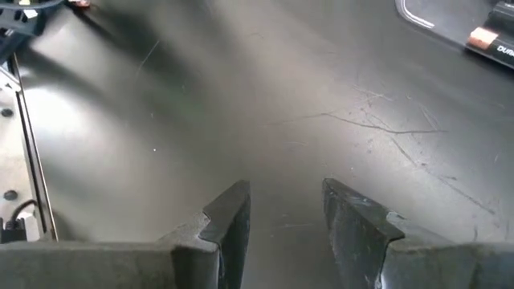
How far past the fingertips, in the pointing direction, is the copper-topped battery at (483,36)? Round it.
9 centimeters
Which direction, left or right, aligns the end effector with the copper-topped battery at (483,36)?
right
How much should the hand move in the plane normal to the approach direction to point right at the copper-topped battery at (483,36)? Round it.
right: 14 centimeters / up: 6 centimeters
